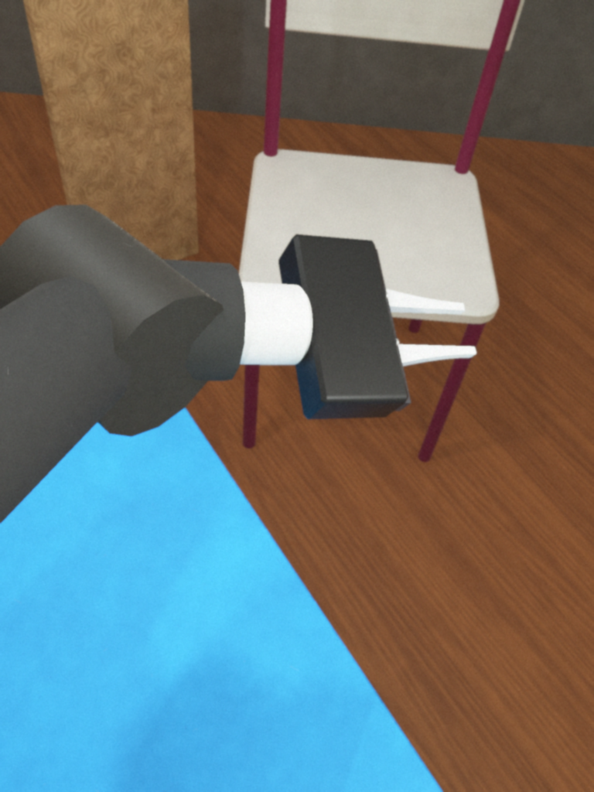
Operator: Can you tell me whether pixel (51, 424) or pixel (350, 276) is closer to the camera?
Robot: Pixel (51, 424), I think.
Operator: Work out how much farther pixel (418, 371) lies from the camera than pixel (95, 217) does.
Robot: Looks like 130.0 centimetres.
Operator: In this picture, how far from the camera is pixel (463, 500)?
Robot: Close to 149.2 centimetres.
Operator: What is the Euclidean distance between pixel (416, 80) and pixel (350, 276)?
Robot: They're about 199.3 centimetres apart.
Operator: Where along the depth axis is pixel (322, 666), counting from the camera?
Robot: Pixel (322, 666) sits about 60.5 centimetres away.
Operator: From the camera, how far is pixel (416, 80)?
Robot: I'd say 220.9 centimetres.
Operator: Tell me how far it is between pixel (322, 666) and pixel (463, 500).
Robot: The distance is about 94.5 centimetres.
Operator: How far does pixel (418, 371) sit from pixel (51, 424)?
Robot: Roughly 145.8 centimetres in a straight line.
